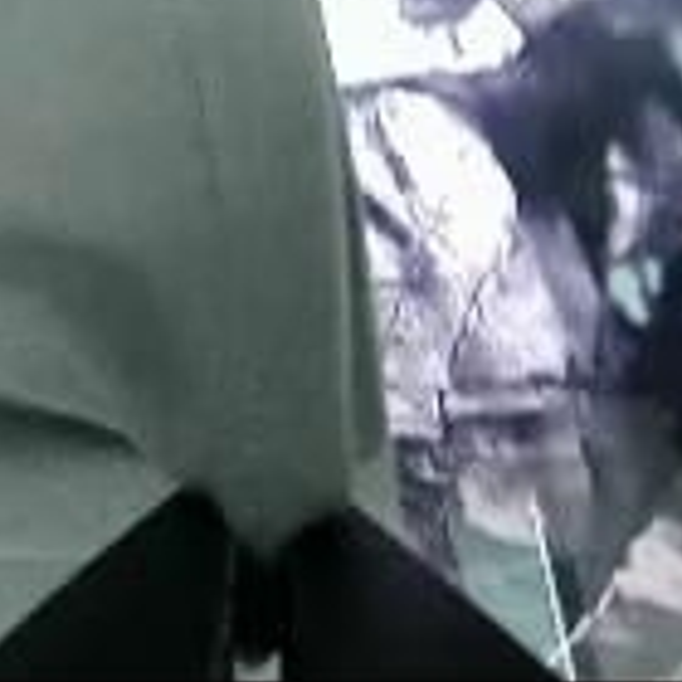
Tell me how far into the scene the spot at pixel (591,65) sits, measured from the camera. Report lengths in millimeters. I'd say 208 millimeters.
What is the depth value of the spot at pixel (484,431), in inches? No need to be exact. Close to 10 inches.
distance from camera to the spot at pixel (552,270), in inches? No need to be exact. It's about 9 inches away.
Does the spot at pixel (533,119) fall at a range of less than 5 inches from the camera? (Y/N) N
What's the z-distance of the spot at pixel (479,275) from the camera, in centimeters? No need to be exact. The camera is 23 centimeters from the spot at pixel (479,275).
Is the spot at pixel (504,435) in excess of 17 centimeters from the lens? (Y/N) Y
